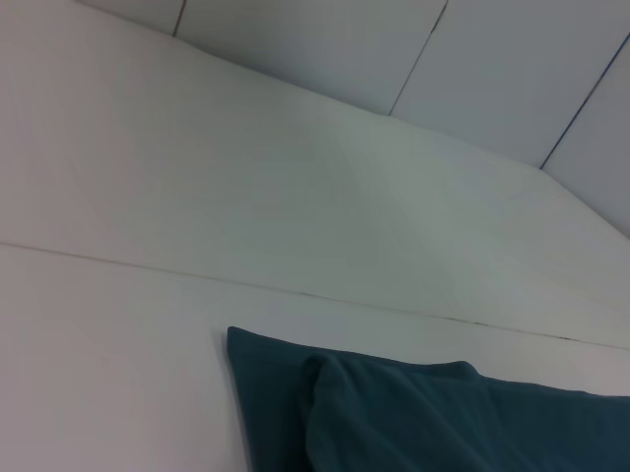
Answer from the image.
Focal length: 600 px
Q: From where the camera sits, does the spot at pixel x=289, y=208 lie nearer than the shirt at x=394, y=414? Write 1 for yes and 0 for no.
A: 0
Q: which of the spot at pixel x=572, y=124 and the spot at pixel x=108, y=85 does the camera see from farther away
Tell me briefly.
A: The spot at pixel x=572, y=124 is deeper.
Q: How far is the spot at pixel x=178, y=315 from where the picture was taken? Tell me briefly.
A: 36.0 cm or so.
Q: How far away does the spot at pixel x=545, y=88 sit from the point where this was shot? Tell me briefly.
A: Somewhere near 113.5 cm.
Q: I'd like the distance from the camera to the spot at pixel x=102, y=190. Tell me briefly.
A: I'd estimate 44.5 cm.
